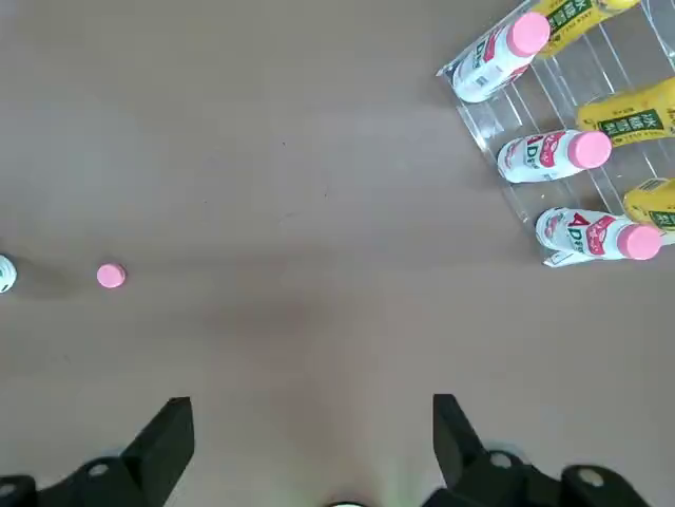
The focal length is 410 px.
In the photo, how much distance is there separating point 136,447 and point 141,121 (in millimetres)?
632

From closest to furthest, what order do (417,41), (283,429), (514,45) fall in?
(514,45)
(417,41)
(283,429)

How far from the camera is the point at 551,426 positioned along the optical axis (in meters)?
0.704

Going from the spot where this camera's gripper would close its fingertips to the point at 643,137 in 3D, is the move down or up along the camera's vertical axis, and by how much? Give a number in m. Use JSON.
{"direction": "up", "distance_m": 0.182}

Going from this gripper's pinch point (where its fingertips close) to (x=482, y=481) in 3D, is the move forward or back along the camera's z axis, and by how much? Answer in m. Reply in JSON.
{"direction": "back", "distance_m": 0.066}

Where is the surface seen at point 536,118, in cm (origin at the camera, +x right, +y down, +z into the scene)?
(30.2, -20.9, 62.1)

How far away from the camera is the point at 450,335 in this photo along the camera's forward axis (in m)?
0.681

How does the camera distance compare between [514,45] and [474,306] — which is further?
[474,306]

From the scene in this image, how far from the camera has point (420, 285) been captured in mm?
669

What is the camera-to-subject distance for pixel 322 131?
2.067 ft

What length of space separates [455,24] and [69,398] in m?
0.879

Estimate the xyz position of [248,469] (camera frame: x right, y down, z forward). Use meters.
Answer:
(-0.161, 0.381, 0.723)

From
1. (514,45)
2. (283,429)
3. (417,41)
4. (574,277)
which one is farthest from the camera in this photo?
(283,429)

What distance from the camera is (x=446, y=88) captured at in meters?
0.619

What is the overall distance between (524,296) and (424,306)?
166 mm

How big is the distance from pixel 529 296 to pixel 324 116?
440 millimetres

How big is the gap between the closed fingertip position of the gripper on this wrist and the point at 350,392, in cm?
57.3

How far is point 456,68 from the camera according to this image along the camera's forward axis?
0.593m

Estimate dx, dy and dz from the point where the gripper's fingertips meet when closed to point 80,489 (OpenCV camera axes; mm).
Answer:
(-49, -3, -65)

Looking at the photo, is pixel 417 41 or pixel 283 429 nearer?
pixel 417 41

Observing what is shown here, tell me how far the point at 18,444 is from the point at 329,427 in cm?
55.1

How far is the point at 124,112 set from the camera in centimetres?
62.6

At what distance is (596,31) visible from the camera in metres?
0.579

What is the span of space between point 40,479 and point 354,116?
83.7 cm

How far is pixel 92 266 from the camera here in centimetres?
66.5

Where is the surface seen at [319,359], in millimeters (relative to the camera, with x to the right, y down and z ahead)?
(-34, 176, 690)

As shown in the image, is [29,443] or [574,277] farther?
[29,443]
